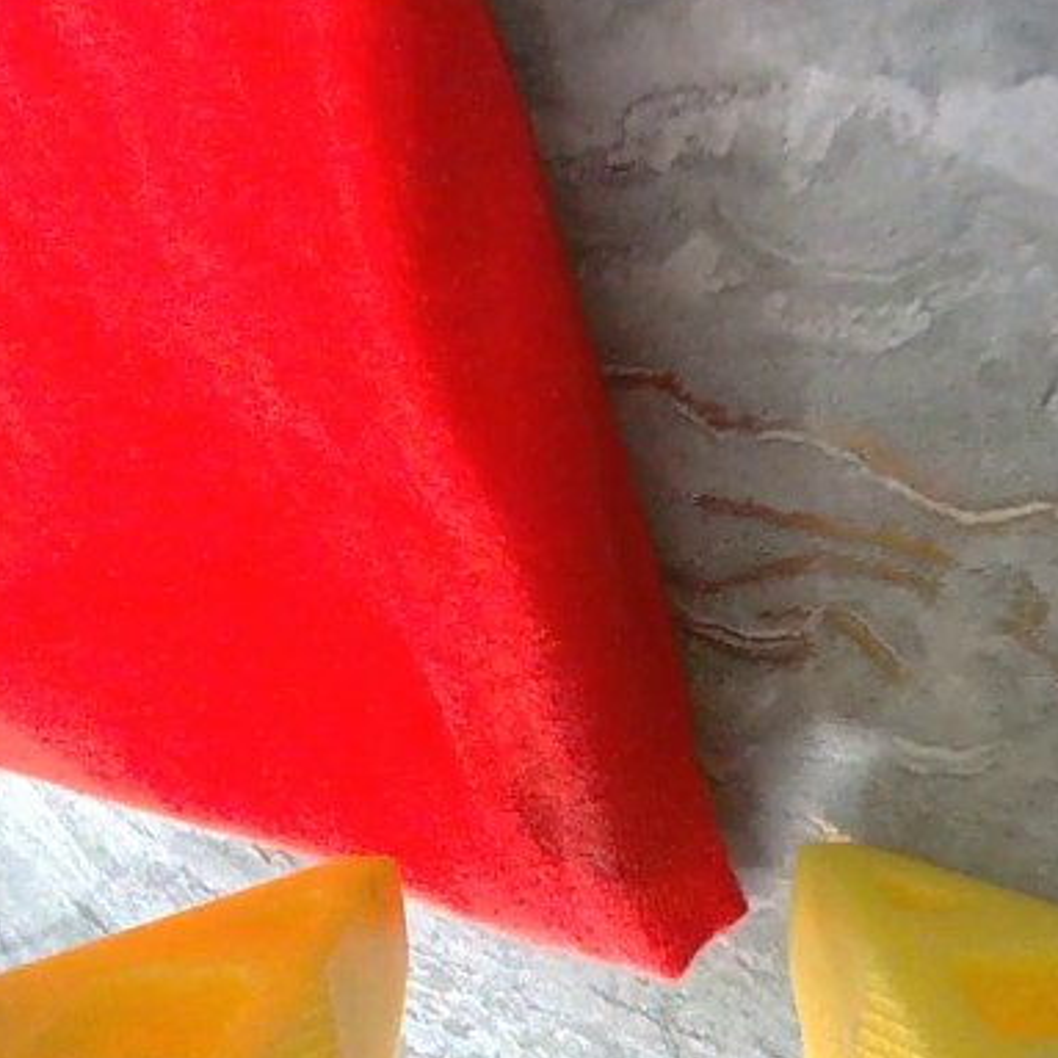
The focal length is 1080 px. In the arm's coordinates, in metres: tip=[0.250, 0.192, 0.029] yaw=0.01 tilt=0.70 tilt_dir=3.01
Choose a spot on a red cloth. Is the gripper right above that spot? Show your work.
Red cloth: pixel (131, 244)
Where the gripper would land: (659, 848)
Error right in the picture ≈ -0.068 m
Error up in the picture ≈ 0.052 m
Picture right, in the arm's axes = (cos(yaw), sin(yaw)) = (cos(0.01), sin(0.01)) = (1.000, 0.010)
Picture up, in the arm's axes = (-sin(yaw), cos(yaw)) = (-0.010, 1.000)
Move = error right × picture right + error up × picture up = -0.068 × (1.000, 0.010) + 0.052 × (-0.010, 1.000) = (-0.069, 0.051) m
Target = tip + move = (0.250, 0.192) + (-0.069, 0.051) = (0.181, 0.243) m
Length of the move = √((-0.069)² + 0.051²) = 0.086 m
Lined up (within 0.02 m)? 0.086 ≥ 0.02, so no
